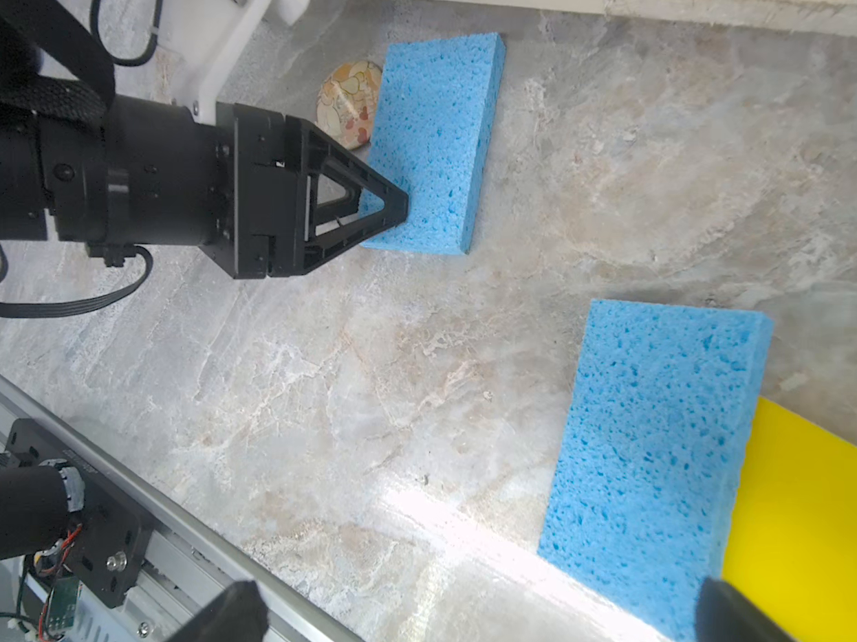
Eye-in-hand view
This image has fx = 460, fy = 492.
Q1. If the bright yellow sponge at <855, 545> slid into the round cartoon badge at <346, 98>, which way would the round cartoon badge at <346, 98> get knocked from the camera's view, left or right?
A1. left

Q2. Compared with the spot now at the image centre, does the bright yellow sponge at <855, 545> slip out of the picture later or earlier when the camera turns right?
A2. later

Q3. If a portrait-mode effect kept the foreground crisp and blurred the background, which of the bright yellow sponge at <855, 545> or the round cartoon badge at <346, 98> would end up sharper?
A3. the bright yellow sponge

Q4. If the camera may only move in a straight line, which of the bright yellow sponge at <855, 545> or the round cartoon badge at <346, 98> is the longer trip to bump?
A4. the round cartoon badge

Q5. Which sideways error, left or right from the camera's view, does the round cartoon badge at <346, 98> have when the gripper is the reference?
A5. left

